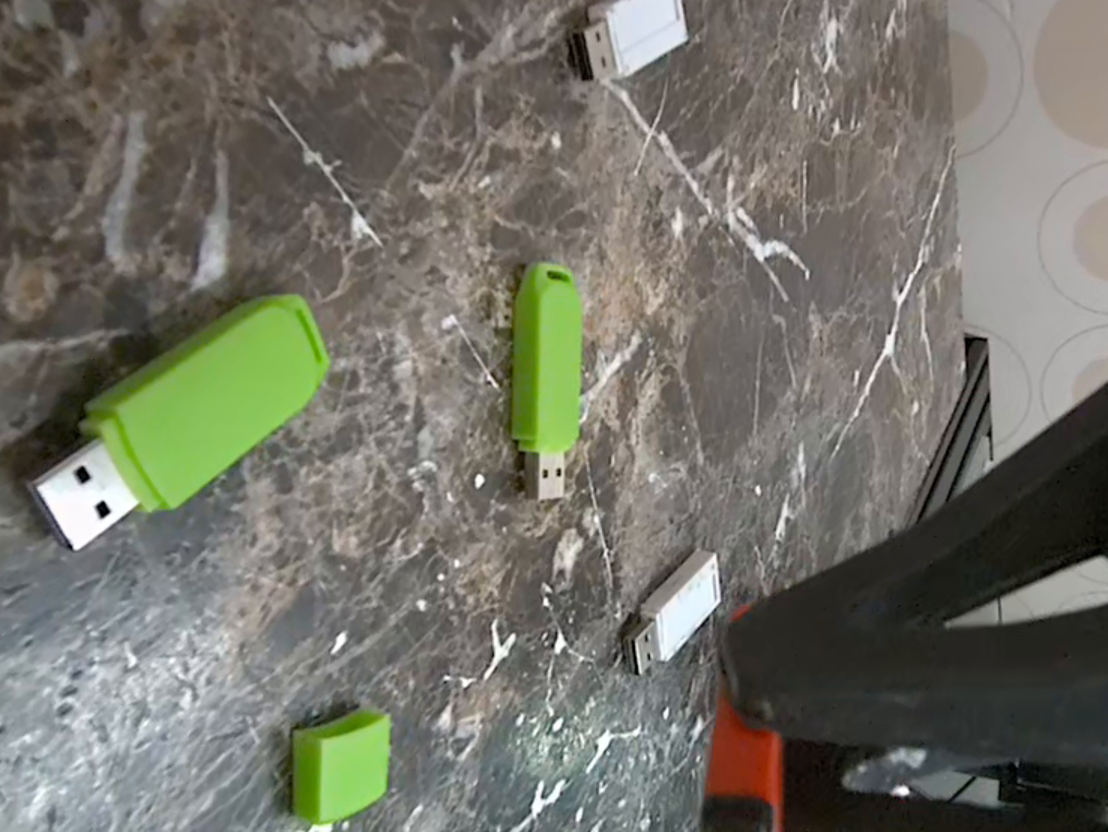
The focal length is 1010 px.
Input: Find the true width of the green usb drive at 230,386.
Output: 19mm
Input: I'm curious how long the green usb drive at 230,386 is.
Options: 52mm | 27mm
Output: 52mm
